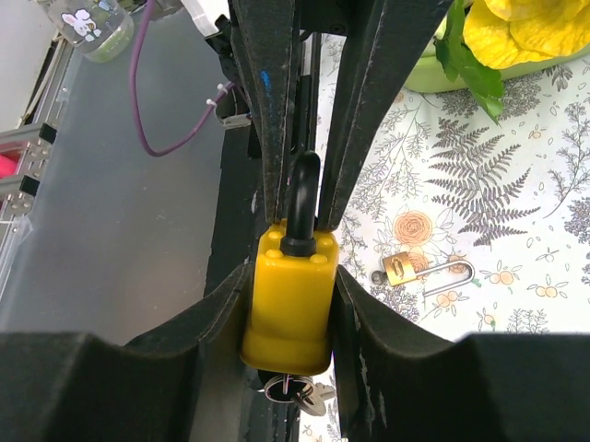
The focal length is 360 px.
Depth reading at the surface at (351,63)? [centimeters] No need to be exact. 11 cm
Please report the distance between the lens and the surface at (558,29). [centimeters] No need to be exact. 30 cm
What's the camera-distance offset of the surface at (64,79) beyond the surface at (459,61)? [centimeters] No need to be exact. 43 cm
Range to the surface at (15,225)? [centimeters] No need to be exact. 62 cm
depth of the surface at (107,296)
[centimeters] No need to be exact. 50 cm
